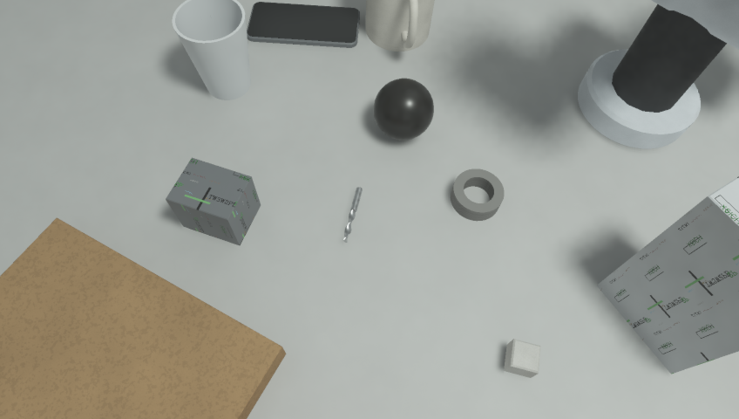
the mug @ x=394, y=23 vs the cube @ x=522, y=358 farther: mug
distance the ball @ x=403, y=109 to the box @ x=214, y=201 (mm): 210
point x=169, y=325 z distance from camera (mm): 428
